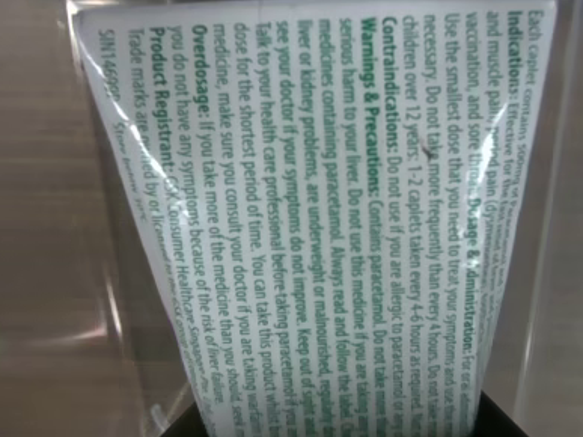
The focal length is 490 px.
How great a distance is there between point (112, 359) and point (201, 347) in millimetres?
161

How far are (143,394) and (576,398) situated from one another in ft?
0.58

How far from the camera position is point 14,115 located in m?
0.18

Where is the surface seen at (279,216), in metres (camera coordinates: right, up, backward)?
(-0.001, 0.000, -0.057)

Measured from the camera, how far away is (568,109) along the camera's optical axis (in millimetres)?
154

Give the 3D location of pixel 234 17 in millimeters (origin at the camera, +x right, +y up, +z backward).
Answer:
(-6, 21, -51)

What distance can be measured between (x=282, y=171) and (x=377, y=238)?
0.53 inches

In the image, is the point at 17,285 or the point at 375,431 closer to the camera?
the point at 375,431

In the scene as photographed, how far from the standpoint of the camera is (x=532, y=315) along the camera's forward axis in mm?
178

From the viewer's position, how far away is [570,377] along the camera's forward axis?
18.4 centimetres

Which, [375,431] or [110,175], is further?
[110,175]

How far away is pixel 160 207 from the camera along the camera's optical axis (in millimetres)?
58

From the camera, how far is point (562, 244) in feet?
0.55

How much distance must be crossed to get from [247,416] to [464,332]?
0.100 ft

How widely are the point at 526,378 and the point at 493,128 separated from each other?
170 mm

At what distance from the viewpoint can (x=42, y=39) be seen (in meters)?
0.17

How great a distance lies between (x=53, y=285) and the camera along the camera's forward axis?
0.20 m

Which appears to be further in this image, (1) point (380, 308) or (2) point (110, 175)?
(2) point (110, 175)

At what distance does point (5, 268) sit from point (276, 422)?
0.561ft

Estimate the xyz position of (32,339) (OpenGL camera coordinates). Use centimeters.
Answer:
(-10.2, -4.8, -20.9)

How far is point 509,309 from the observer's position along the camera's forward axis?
17.9cm
